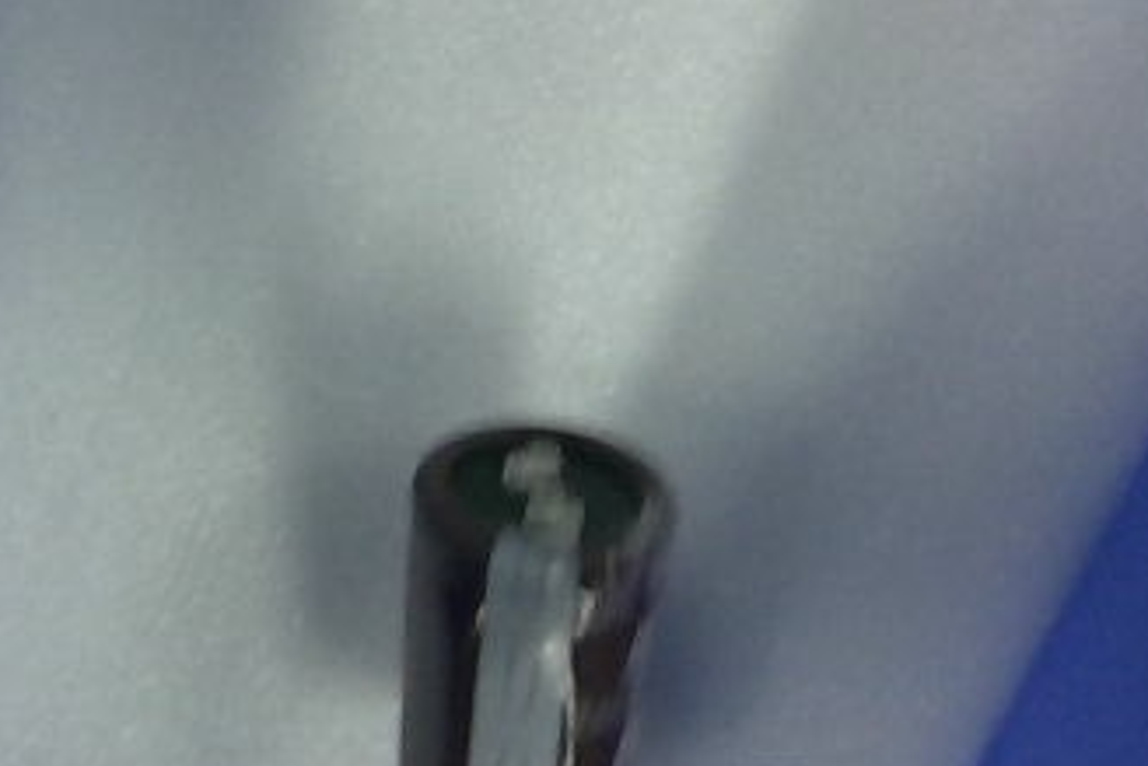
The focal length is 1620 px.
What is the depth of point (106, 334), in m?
0.236
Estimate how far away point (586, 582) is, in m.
0.198
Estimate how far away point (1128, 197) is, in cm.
23.7
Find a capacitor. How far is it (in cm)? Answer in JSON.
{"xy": [537, 550], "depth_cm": 20.0}
